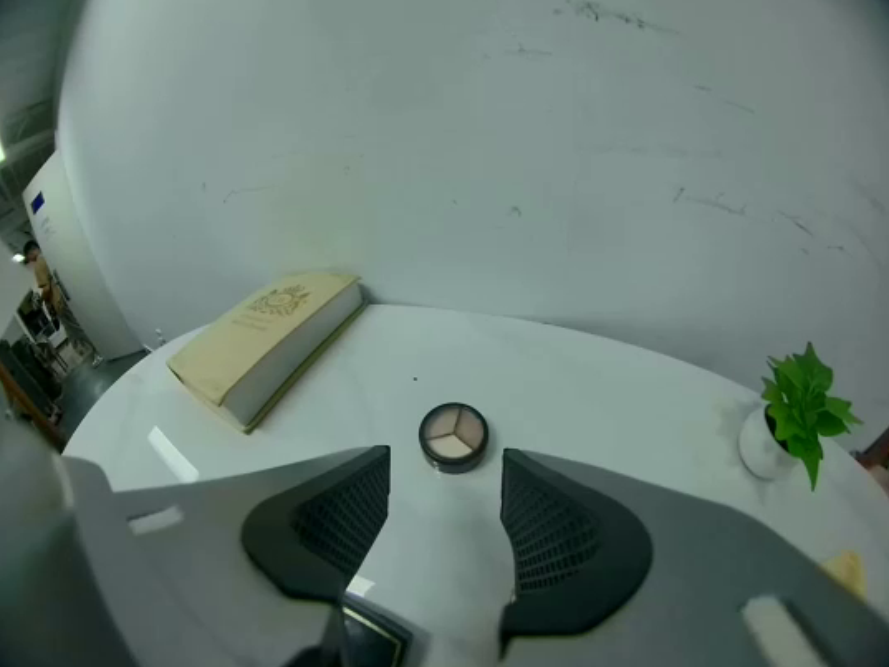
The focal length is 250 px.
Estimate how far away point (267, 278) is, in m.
0.39
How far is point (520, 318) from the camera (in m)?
0.30
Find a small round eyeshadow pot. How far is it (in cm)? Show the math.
Pixel: (452, 434)
Edge pixels: (419, 437), (487, 437)
Size in pixels = 487 - 419 = 68 px
Actual size ≈ 4.7 cm
Distance = focal length * actual size / size in pixels = 250 * 4.7 / 68 = 17.3 cm
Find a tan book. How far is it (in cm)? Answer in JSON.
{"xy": [247, 359], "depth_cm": 19.5}
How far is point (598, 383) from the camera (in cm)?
21.3
